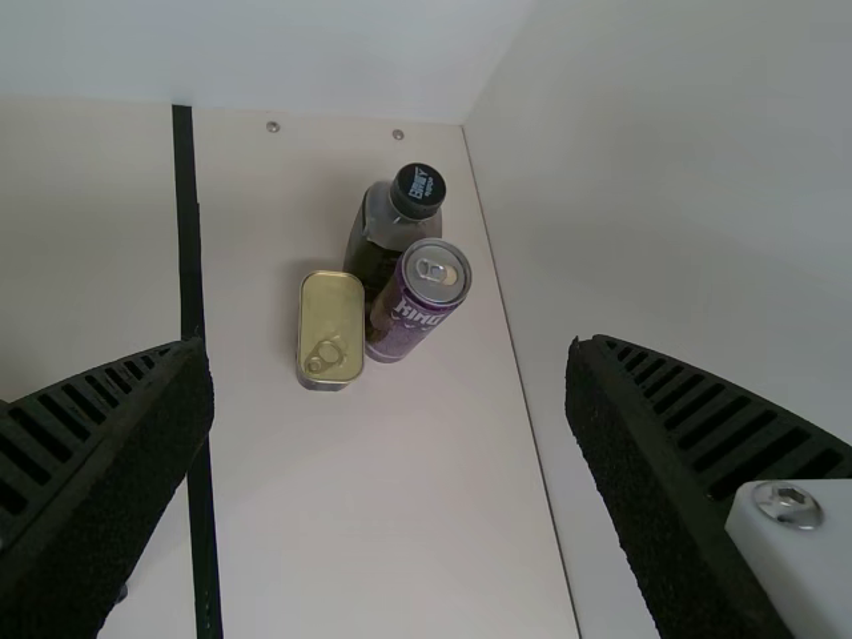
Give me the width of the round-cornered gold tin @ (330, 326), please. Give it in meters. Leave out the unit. 0.055
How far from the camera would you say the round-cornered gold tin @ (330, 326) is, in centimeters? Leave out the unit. 45.2
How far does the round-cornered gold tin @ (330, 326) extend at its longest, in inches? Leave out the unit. 4.1
